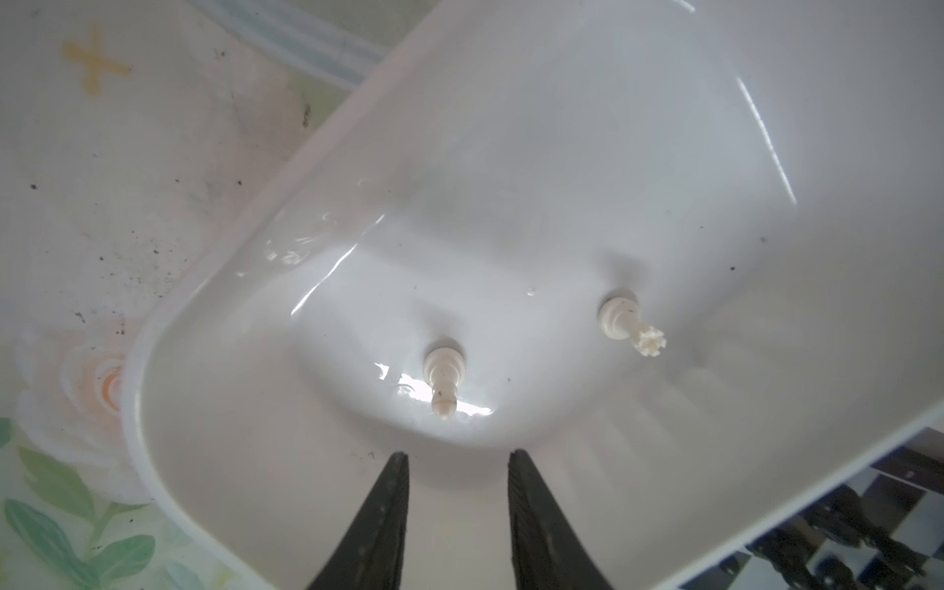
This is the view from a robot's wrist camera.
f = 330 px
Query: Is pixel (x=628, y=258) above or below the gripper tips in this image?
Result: Above
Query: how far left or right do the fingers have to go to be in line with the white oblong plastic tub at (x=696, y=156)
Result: Right by 9.8 cm
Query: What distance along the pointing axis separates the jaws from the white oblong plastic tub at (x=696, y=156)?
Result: 8.0 cm
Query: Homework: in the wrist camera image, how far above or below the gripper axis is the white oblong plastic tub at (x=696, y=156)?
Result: Up by 7.1 cm
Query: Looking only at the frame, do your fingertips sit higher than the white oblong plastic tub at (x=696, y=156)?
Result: No
